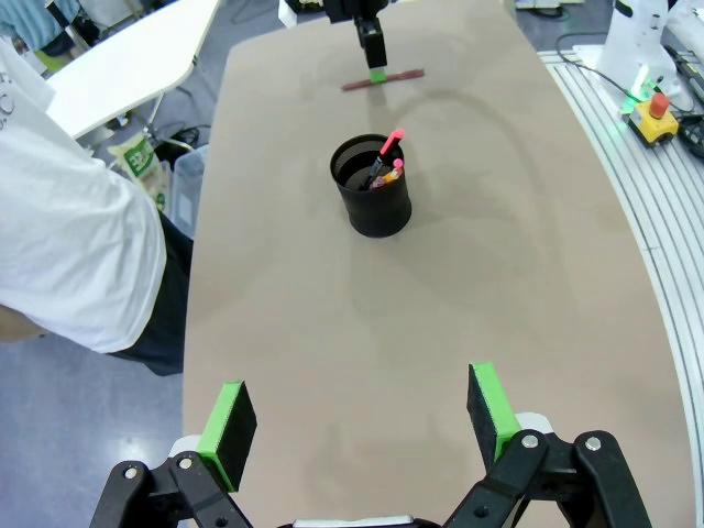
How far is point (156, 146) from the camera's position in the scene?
195.9 cm

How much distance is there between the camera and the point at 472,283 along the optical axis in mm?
447

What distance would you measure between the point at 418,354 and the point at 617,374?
0.757 feet

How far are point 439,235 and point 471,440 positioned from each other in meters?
0.243

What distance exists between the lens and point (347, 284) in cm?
48.1

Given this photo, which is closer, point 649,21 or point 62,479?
point 649,21

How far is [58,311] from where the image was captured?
523 millimetres

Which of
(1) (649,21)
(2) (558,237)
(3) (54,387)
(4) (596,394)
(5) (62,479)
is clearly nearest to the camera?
(4) (596,394)

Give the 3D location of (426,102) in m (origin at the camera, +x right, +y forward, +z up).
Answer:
(0.113, 0.576, 0.264)

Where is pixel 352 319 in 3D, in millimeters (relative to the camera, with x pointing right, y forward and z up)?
(-1, 462, -54)

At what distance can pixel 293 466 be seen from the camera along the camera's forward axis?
1.330 feet

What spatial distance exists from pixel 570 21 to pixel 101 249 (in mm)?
2641

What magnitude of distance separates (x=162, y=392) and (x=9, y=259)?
4.179 ft

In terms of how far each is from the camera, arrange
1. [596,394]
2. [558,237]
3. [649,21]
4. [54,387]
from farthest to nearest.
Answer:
1. [54,387]
2. [649,21]
3. [558,237]
4. [596,394]

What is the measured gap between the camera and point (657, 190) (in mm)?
573

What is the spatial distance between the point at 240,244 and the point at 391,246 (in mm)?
210

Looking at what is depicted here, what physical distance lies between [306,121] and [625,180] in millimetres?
577

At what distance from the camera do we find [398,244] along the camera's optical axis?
0.488 m

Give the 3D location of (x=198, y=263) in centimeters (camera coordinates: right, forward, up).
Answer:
(-22.1, 54.3, 1.4)

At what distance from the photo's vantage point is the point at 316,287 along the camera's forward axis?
1.602ft

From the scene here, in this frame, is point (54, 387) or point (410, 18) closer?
point (410, 18)

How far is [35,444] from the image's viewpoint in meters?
1.553
